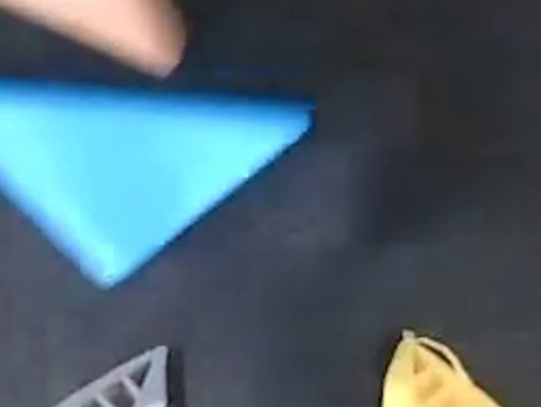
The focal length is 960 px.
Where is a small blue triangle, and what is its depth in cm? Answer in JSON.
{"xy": [114, 169], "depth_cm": 13.0}
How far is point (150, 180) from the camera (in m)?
0.131
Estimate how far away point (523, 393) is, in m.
0.159
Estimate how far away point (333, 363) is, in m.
0.155
